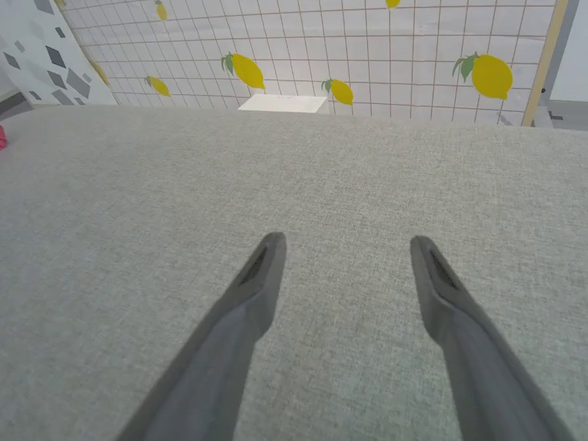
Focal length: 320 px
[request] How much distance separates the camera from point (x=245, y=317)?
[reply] 8 centimeters from the camera.
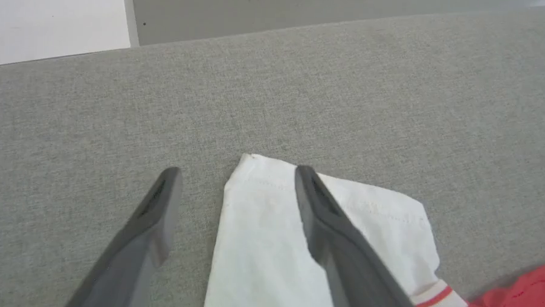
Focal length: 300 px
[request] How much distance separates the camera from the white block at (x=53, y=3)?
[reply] 41 centimeters from the camera.
